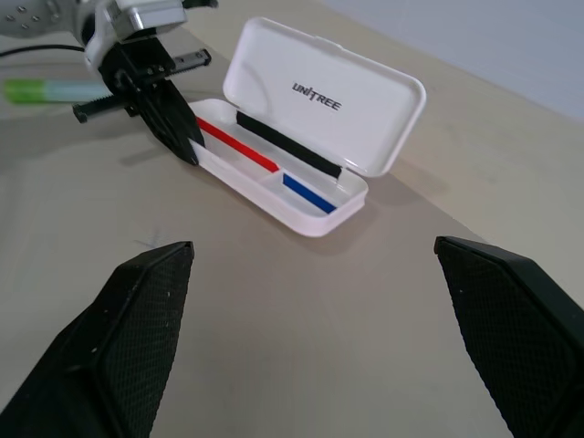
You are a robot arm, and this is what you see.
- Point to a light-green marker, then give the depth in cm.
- [41, 90], 35.8 cm
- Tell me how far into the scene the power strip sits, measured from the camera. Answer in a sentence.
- No power strip in view, so I can't say.
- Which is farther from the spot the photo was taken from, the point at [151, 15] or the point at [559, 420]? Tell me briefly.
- The point at [151, 15], by depth.
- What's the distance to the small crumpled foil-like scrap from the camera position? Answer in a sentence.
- This photo doesn't show any small crumpled foil-like scrap.
